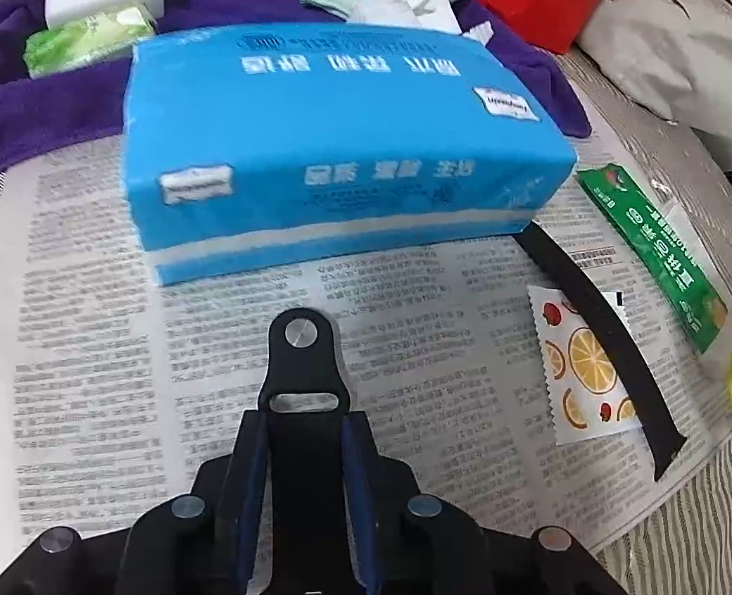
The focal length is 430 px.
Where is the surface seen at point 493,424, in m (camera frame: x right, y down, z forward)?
(0.046, 0.043, 0.143)

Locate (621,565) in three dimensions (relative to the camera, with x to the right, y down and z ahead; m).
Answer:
(0.107, 0.103, 0.126)

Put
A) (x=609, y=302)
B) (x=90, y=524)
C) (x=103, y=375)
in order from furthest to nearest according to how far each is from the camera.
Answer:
1. (x=609, y=302)
2. (x=103, y=375)
3. (x=90, y=524)

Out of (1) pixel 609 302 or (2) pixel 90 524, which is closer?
(2) pixel 90 524

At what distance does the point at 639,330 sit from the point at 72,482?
24.2 centimetres

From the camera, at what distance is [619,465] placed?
144 millimetres

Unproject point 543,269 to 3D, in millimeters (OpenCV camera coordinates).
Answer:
(81, -13, 185)

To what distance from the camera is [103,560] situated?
0.195ft

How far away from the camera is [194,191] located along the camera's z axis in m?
0.104

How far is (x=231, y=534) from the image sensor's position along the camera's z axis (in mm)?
69

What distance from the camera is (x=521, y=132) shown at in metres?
0.138

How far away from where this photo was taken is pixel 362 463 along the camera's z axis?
95 millimetres

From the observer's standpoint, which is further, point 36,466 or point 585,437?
point 585,437

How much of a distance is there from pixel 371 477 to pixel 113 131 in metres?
0.188

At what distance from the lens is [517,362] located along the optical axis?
0.516 feet

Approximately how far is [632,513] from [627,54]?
39.5 centimetres

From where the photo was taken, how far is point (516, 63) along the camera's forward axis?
224 millimetres

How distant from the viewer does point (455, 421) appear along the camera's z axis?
0.459 feet

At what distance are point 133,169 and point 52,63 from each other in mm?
145

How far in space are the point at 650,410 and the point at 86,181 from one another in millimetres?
266

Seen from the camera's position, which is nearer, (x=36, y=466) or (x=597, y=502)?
(x=36, y=466)

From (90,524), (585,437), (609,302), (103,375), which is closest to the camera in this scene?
(90,524)

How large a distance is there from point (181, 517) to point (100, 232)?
0.125m
